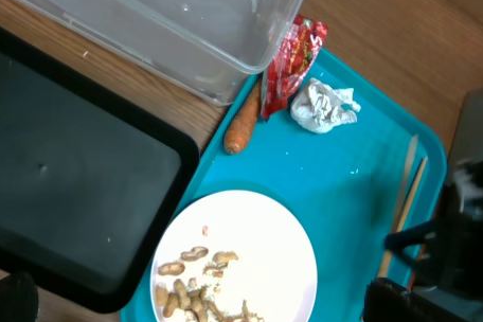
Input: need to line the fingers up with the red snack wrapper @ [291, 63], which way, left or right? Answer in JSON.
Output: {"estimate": "right"}
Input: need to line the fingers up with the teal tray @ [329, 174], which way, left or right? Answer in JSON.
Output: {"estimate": "right"}
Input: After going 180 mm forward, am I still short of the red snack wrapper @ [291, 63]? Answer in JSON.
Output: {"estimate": true}
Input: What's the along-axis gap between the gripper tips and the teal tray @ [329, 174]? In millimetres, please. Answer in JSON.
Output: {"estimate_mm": 314}
